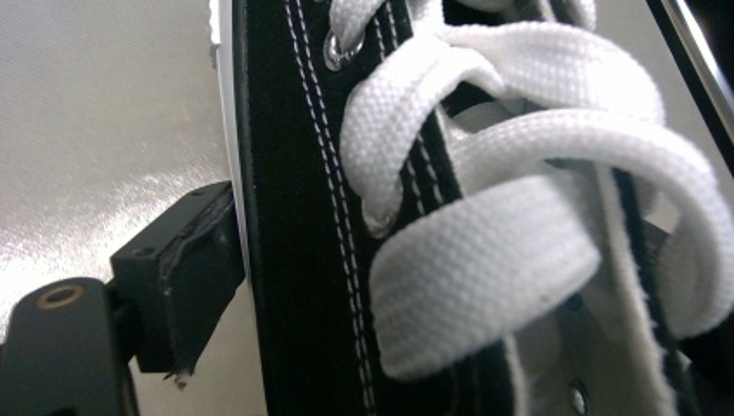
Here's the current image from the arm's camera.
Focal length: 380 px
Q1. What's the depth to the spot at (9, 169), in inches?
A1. It's 11.1 in away.

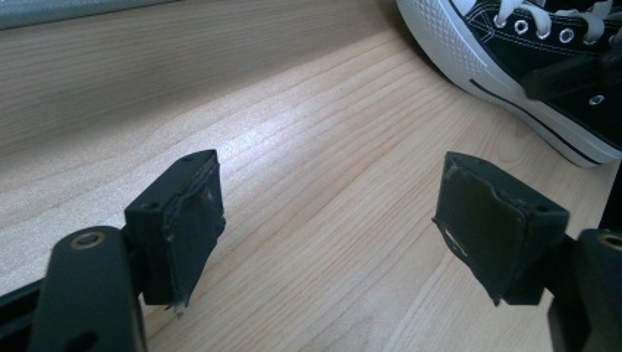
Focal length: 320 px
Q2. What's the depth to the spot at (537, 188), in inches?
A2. It's 9.8 in away.

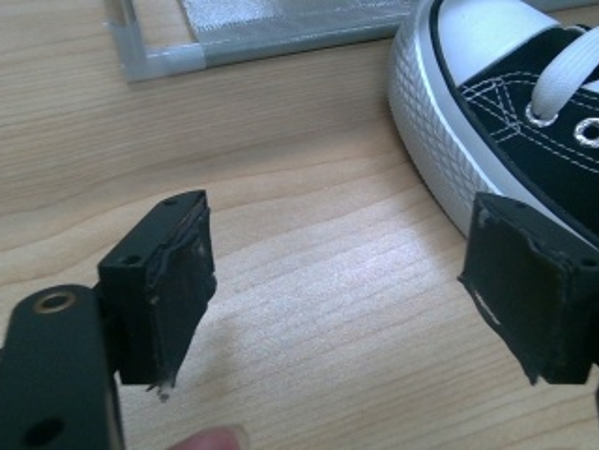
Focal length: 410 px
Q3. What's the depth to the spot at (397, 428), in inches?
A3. It's 4.7 in away.

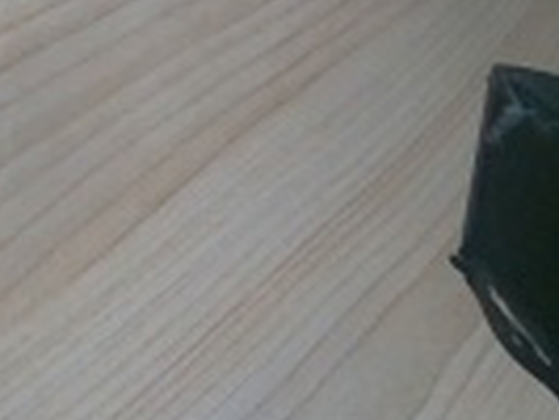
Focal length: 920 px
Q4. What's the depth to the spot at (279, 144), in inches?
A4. It's 8.0 in away.

